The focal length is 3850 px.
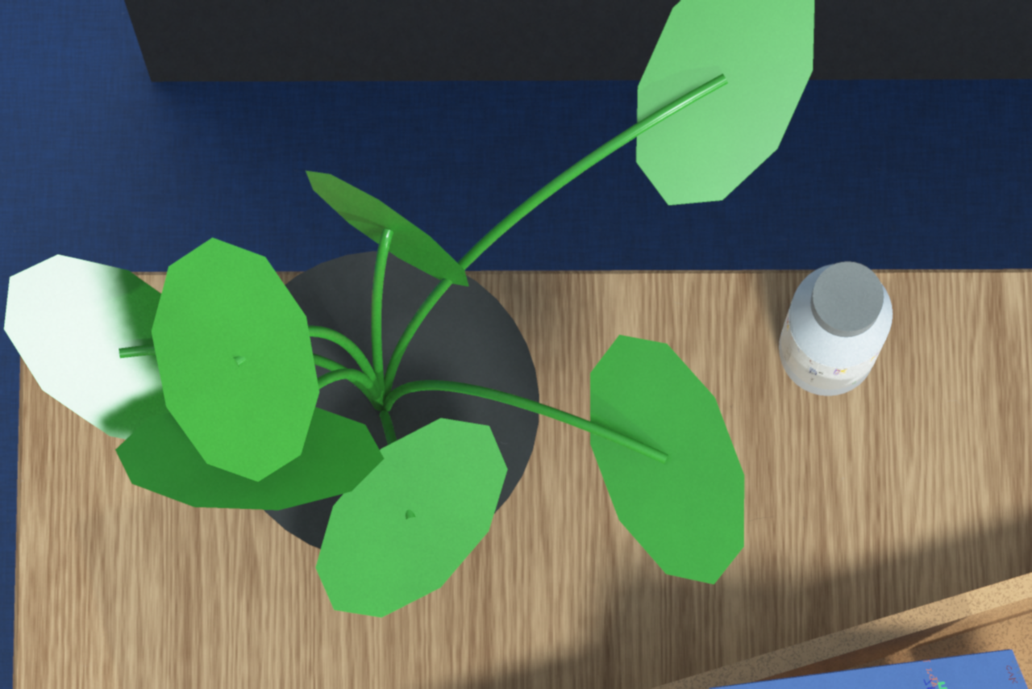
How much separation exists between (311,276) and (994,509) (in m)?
0.33

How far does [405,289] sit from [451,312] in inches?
0.84

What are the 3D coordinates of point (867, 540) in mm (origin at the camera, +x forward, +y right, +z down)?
(1710, 156, 87)

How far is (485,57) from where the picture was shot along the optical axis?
2.43 meters

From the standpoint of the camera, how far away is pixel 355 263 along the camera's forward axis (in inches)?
63.50

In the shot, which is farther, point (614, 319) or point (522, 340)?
point (614, 319)

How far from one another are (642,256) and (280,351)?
1.13 metres

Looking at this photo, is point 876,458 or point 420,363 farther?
point 876,458

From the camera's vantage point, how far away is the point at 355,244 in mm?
2464

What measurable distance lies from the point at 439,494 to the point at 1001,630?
305 mm

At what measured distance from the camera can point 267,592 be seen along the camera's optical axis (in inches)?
67.09

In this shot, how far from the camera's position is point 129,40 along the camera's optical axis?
8.174 ft

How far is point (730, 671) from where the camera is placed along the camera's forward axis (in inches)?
63.87

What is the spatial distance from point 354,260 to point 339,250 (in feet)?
2.79

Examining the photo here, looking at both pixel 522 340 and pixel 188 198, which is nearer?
pixel 522 340

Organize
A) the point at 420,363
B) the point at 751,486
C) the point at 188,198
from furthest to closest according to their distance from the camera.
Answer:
the point at 188,198 → the point at 751,486 → the point at 420,363

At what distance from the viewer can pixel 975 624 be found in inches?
65.97

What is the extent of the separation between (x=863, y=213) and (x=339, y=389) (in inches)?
36.31

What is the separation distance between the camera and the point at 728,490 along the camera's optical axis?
4.674 feet

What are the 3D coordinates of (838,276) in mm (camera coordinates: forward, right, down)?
(1623, 136, -29)

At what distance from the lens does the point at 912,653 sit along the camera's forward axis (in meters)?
1.70

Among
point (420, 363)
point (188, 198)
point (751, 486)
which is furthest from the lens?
point (188, 198)

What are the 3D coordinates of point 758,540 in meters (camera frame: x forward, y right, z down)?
(1.709, 0.108, 0.087)
